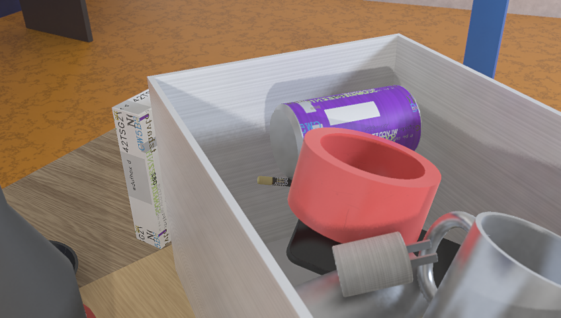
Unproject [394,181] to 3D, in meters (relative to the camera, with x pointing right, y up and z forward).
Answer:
(0.072, -0.014, 0.347)

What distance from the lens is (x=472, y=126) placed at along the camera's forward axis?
0.487 metres

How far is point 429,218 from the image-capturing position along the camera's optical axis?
0.579m

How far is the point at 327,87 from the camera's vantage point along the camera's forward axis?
553 mm

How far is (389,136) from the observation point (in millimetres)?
466

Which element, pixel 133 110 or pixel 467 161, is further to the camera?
pixel 133 110

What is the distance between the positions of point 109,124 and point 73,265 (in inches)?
70.93

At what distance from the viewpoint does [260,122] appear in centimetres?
53.9

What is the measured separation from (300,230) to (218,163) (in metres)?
0.131

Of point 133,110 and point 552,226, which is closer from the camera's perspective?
point 552,226

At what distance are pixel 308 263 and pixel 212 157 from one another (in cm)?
15.8

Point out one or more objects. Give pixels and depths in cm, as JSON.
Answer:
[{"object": "can", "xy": [345, 112], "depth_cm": 45.4}, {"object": "mug", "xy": [492, 271], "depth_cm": 26.3}, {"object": "plug", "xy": [378, 263], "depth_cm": 32.4}]

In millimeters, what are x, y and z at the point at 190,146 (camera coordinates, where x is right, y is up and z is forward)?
(-60, 8, 369)

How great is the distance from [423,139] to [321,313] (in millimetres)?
277

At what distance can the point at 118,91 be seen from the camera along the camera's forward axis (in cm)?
257.4

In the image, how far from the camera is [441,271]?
17.76 inches

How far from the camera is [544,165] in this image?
422mm

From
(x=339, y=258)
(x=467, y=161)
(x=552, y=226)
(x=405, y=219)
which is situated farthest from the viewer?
(x=467, y=161)
